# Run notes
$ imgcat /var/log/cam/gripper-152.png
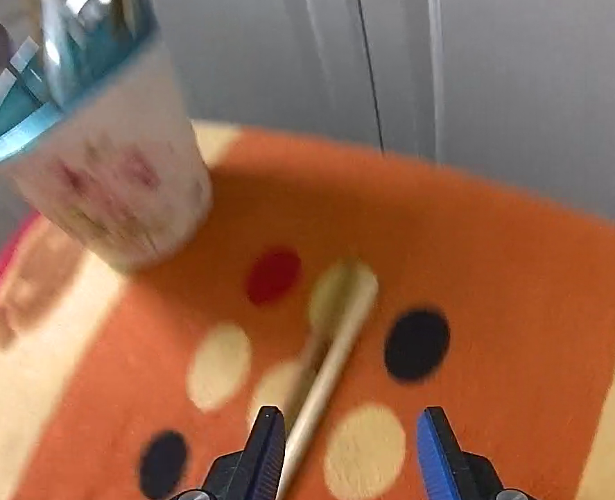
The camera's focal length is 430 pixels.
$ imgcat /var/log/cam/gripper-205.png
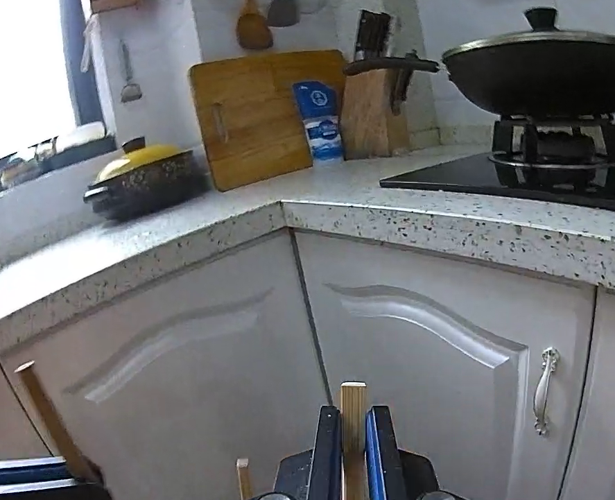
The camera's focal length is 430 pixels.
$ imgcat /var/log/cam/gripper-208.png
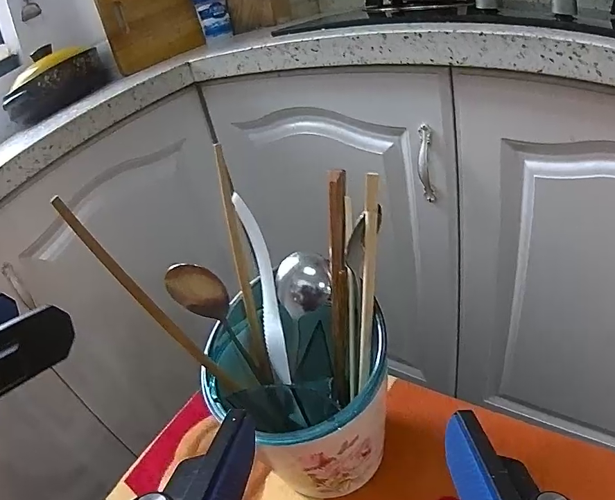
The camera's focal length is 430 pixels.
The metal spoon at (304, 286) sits 11.4in from the camera.
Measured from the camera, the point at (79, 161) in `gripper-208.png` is 22.5in away.
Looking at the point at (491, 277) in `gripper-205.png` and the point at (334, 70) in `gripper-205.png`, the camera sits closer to the point at (491, 277) in `gripper-205.png`.
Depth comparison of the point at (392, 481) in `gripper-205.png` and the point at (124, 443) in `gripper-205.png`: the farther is the point at (124, 443) in `gripper-205.png`.
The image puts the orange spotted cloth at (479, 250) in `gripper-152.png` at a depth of 7.8in.
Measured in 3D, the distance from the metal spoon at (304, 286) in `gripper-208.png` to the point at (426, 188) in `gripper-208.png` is 12.6in.
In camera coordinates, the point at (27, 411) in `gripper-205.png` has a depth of 17.7in.
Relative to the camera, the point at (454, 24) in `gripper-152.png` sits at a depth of 16.1in.
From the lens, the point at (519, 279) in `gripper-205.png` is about 14.2in away.
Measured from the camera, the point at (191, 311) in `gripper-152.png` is 8.6in away.
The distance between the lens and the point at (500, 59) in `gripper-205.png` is 17.9in.
